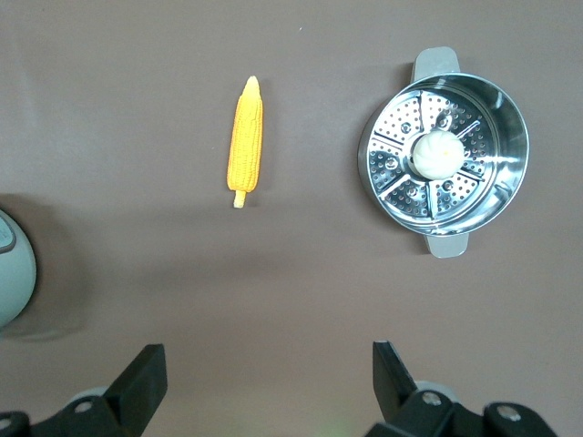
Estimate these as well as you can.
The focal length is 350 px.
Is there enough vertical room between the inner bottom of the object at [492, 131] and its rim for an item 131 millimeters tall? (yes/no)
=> No
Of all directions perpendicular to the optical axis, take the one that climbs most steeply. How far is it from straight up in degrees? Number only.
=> 80
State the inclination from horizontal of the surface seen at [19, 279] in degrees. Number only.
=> 85
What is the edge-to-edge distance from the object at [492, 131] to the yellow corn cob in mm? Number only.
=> 151
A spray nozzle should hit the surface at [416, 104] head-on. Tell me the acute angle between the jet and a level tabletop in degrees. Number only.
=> 85
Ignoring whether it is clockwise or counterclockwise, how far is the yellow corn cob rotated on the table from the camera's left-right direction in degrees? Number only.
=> 82
